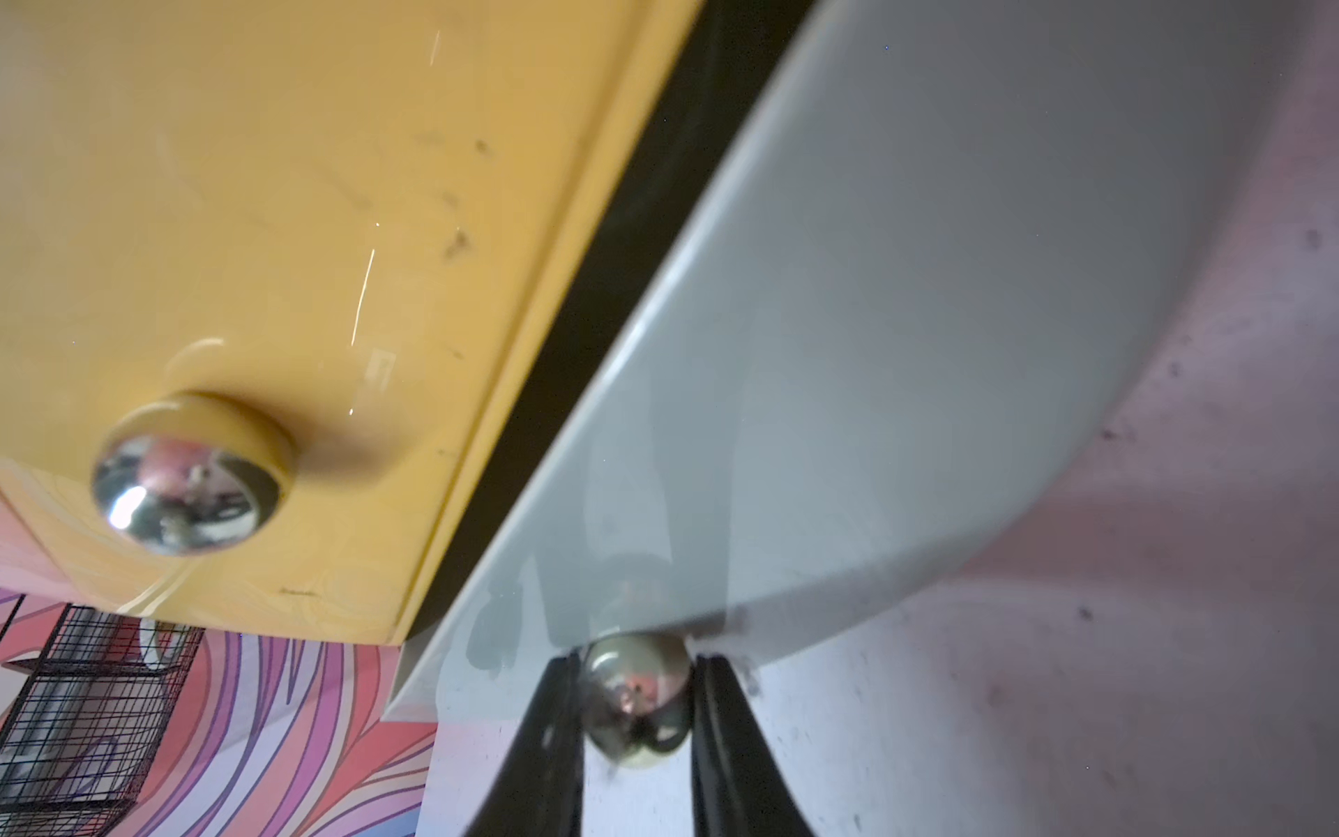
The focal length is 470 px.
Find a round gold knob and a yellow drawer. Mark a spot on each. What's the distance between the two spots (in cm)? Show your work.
Round gold knob: pixel (192, 472), depth ≈ 4.8 cm
Yellow drawer: pixel (304, 193), depth ≈ 3.9 cm
Difference across the image ≈ 2.9 cm
Depth difference = 4.8 - 3.9 = 0.9 cm
Straight-line distance = sqrt(difference across the image^2 + depth difference^2) = sqrt(2.9^2 + 0.9^2) = 3.0 cm
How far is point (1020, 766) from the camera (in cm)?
8.4
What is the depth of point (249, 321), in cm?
4.5
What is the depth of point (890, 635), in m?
0.112
